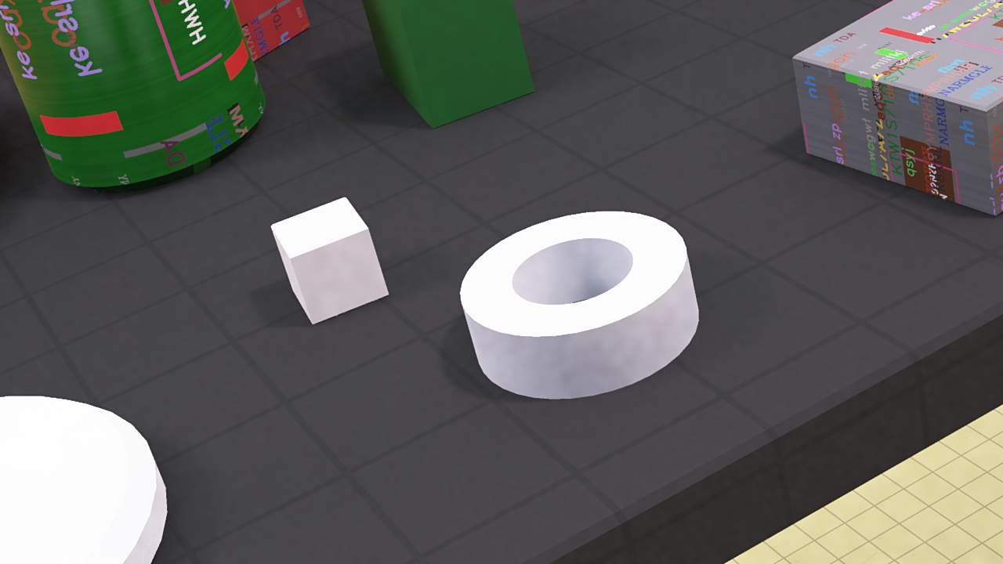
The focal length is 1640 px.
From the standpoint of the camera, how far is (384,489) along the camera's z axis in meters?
0.393

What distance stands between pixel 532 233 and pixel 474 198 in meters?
0.071

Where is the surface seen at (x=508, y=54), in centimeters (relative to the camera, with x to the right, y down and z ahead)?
(0.2, -7.7, 55.9)

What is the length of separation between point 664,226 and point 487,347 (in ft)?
0.191

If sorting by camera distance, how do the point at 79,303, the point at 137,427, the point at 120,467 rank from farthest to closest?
the point at 79,303
the point at 137,427
the point at 120,467

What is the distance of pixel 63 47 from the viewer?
0.542 m

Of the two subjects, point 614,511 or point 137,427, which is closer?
point 614,511

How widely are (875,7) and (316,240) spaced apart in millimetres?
224

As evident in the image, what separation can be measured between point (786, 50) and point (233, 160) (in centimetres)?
19.5

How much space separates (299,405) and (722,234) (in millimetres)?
126

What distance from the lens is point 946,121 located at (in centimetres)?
43.1

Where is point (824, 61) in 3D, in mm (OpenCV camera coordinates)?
(91, -62, 461)

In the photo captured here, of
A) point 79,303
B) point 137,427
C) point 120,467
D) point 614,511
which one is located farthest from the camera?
point 79,303

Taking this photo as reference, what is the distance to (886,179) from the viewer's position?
462mm

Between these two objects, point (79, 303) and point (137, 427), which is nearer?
point (137, 427)

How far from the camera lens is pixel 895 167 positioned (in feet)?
1.496

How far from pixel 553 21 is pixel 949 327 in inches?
10.40

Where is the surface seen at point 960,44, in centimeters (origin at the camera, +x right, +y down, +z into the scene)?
(12.6, -6.5, 45.1)

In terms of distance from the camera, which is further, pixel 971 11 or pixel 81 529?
pixel 971 11

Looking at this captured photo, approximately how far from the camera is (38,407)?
1.401 ft

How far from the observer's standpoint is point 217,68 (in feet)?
1.856

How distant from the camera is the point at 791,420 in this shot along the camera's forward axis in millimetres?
381

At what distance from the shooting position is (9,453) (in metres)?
0.411
